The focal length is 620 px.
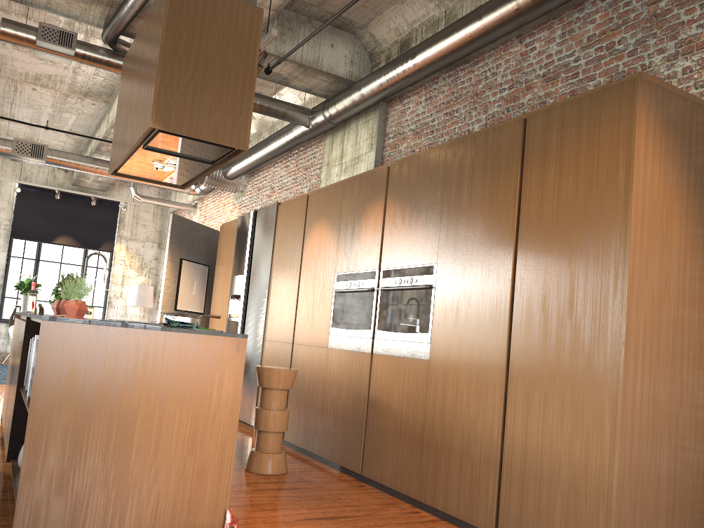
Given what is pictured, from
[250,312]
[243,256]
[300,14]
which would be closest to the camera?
[300,14]

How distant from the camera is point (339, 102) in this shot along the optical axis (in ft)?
26.4

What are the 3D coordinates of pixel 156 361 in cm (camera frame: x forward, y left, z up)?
(383, 121, -60)

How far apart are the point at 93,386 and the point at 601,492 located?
300 cm

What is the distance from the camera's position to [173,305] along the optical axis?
10496 millimetres

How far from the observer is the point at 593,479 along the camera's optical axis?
3558 mm

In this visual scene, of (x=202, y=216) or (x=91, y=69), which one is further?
(x=202, y=216)

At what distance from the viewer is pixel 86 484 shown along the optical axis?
3.58 meters

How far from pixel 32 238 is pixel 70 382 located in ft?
45.8

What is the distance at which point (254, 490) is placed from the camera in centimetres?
501

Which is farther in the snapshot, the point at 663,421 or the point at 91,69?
the point at 91,69

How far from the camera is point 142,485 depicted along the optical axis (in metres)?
3.74

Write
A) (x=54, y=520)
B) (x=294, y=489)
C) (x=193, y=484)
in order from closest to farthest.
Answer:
(x=54, y=520) < (x=193, y=484) < (x=294, y=489)

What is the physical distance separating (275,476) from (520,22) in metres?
4.59

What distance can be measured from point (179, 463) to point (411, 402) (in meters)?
2.05

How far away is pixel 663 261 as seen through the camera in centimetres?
375

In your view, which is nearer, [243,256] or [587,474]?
[587,474]

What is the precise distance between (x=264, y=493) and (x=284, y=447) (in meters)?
2.15

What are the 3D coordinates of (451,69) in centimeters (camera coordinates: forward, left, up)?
(691, -110, 213)

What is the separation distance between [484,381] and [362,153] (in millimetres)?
4467

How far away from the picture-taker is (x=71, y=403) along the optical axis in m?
3.57

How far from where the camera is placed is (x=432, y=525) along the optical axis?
4480 millimetres

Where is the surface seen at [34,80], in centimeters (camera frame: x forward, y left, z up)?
(1090, 552, 319)
